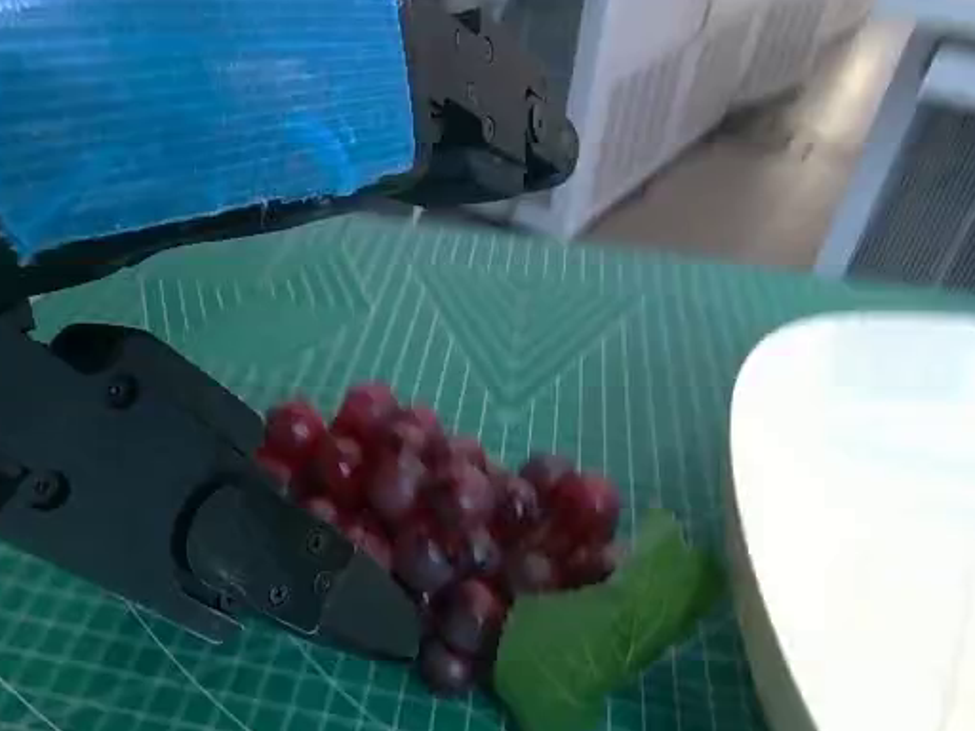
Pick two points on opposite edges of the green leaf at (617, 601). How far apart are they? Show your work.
True size ≈ 6.1 cm
Opposite edges: (509, 709), (684, 537)
Apparent size = √((684 - 509)² + (709 - 537)²) = 245 px
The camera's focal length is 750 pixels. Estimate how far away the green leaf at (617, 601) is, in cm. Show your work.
Distance from the camera = focal length · true size / apparent size = 750 · 6.1 / 245 = 18.7 cm
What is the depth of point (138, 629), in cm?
21.7
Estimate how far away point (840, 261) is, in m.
1.216
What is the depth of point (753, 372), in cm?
23.6
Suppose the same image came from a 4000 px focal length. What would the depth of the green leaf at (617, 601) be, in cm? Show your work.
Distance from the camera = focal length · true size / apparent size = 4000 · 6.1 / 245 = 99.6 cm
